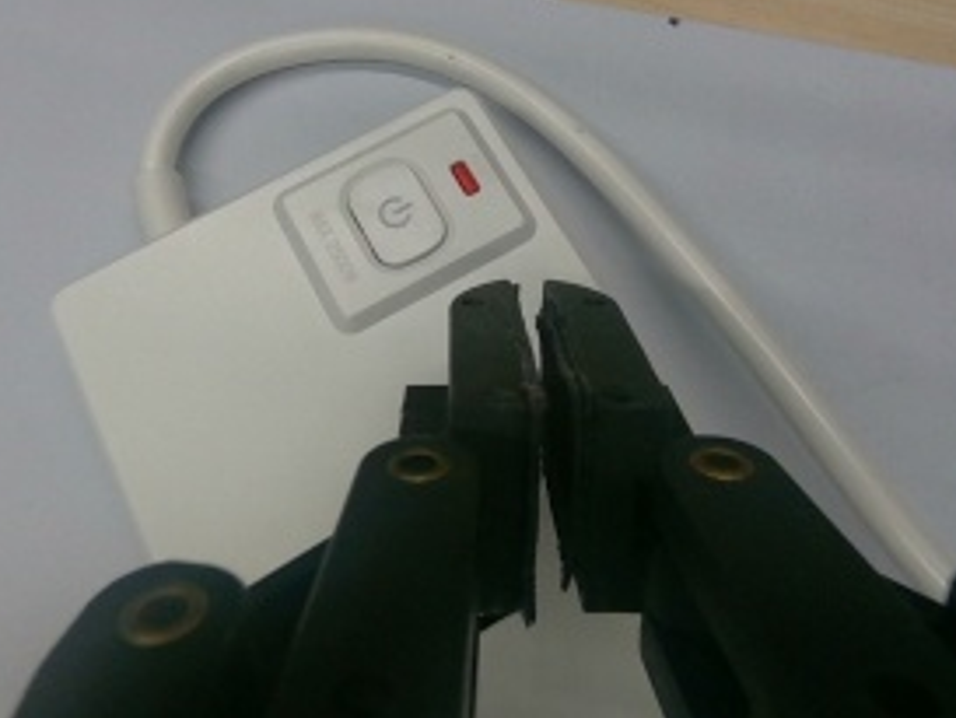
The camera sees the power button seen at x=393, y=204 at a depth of 13.1 cm.
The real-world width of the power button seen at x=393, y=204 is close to 1.3 cm.
